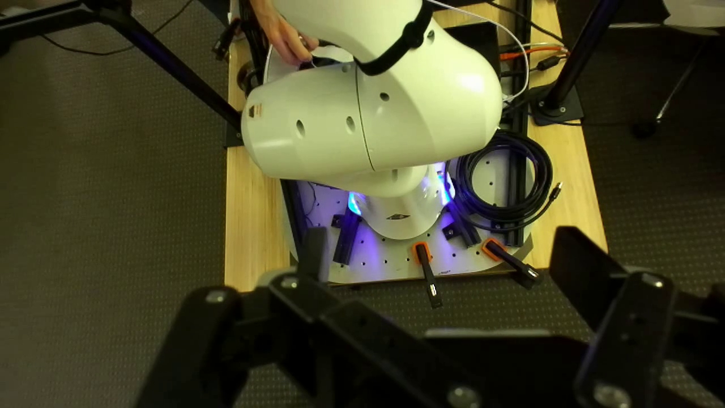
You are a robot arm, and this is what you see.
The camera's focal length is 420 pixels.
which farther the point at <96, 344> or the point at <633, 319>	the point at <96, 344>
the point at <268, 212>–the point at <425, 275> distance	33 centimeters
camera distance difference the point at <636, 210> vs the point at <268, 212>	60 centimeters
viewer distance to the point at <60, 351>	170 centimeters
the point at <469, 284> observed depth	145 centimeters
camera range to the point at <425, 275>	71 centimeters
